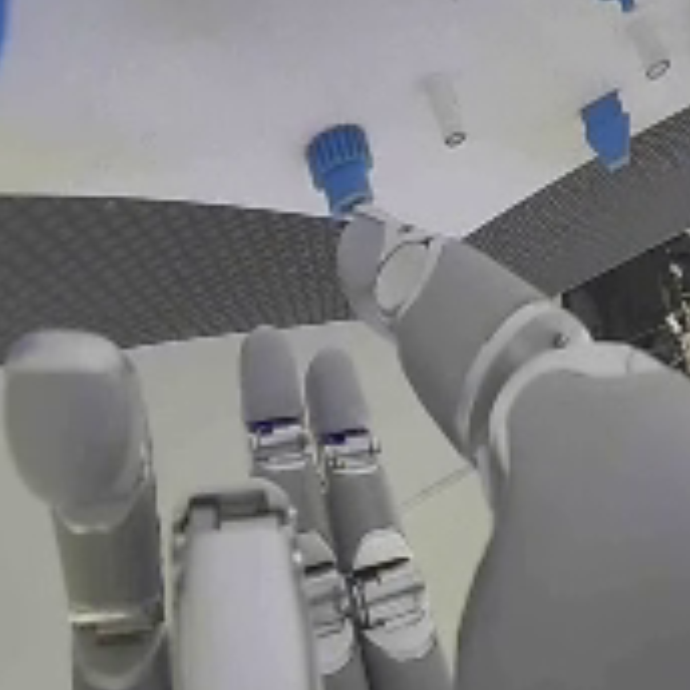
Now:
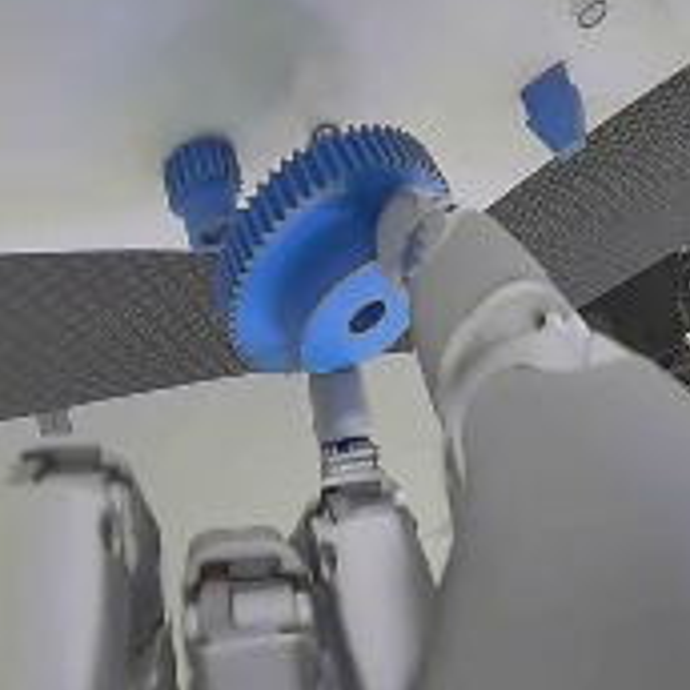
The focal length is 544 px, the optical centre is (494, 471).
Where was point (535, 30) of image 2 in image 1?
[605, 68]
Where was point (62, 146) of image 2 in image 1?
[240, 117]
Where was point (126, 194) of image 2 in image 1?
[271, 163]
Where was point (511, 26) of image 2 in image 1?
[589, 65]
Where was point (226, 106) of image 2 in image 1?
[370, 104]
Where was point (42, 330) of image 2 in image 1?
[146, 273]
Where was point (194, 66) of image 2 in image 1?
[363, 71]
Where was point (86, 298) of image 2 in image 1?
[194, 247]
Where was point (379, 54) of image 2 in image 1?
[492, 78]
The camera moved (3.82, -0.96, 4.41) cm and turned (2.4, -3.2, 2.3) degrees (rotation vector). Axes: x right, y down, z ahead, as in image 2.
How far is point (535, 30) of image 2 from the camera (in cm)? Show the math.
Same point in image 1: (605, 68)
Lens distortion: too large to triangulate
Depth ≈ 15.7 cm
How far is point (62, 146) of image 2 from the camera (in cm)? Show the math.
Same point in image 1: (240, 117)
Lens distortion: too large to triangulate
Depth ≈ 10.2 cm
